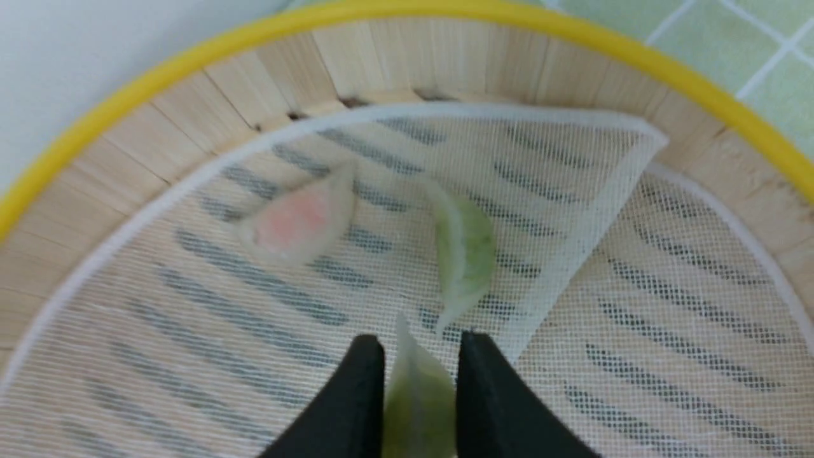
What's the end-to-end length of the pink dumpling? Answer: 4 centimetres
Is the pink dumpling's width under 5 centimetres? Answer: yes
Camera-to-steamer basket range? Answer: 19 centimetres
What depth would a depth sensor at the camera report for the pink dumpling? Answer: 20 centimetres
